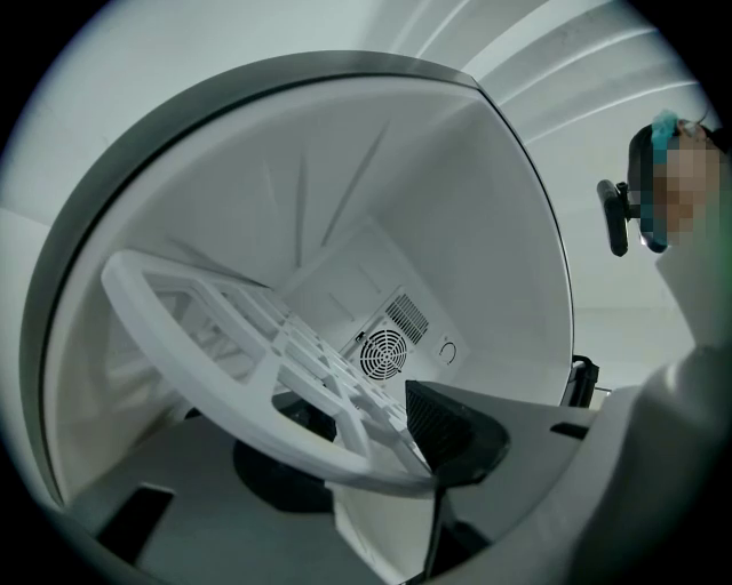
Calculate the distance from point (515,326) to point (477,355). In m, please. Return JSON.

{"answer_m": 0.180}

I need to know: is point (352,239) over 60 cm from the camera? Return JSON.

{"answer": false}

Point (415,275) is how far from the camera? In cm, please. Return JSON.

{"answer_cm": 31.0}

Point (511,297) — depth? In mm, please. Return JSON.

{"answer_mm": 156}

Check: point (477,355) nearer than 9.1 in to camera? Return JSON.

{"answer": false}

